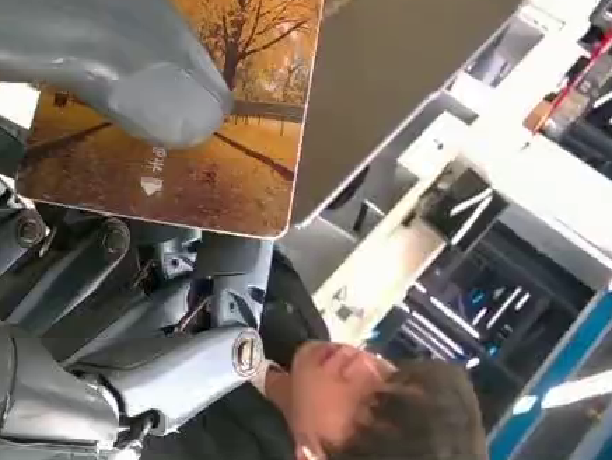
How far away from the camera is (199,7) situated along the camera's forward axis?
0.121 meters

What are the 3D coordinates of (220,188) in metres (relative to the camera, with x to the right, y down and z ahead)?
(-0.017, -0.008, 0.120)

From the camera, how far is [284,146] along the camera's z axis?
123mm

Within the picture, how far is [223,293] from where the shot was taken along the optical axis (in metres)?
0.131

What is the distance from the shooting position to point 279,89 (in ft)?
0.403

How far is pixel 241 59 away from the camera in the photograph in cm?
12.1

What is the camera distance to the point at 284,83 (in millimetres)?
123

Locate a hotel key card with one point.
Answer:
[203, 49]

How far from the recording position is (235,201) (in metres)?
0.120

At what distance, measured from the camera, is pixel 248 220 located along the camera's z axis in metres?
0.120

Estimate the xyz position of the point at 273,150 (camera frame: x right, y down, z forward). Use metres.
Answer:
(-0.007, -0.016, 0.122)
